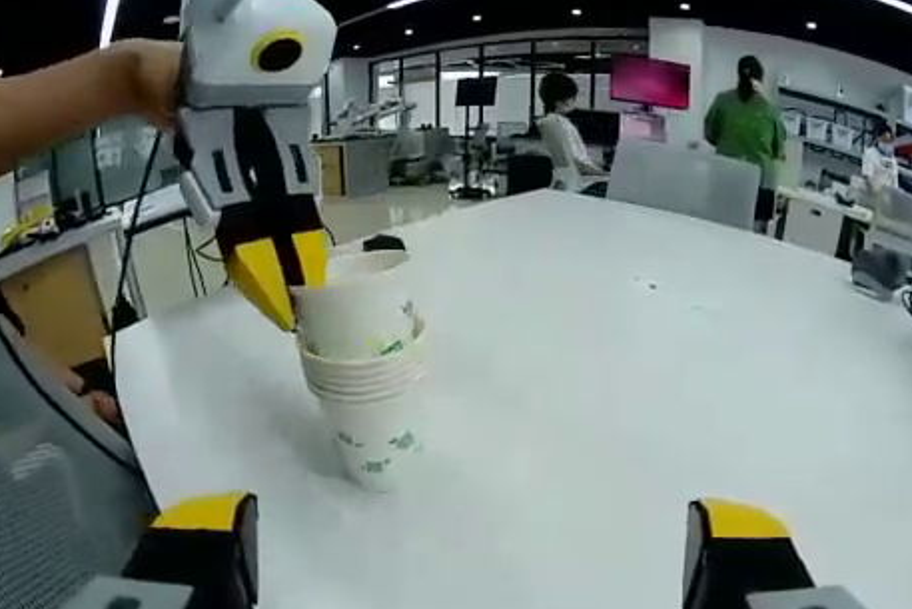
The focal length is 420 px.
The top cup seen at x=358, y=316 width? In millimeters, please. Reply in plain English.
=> The physical width of the top cup seen at x=358, y=316 comes out to 56 mm.
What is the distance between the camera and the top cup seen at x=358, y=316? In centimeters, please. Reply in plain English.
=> The top cup seen at x=358, y=316 has a depth from the camera of 19.2 cm.
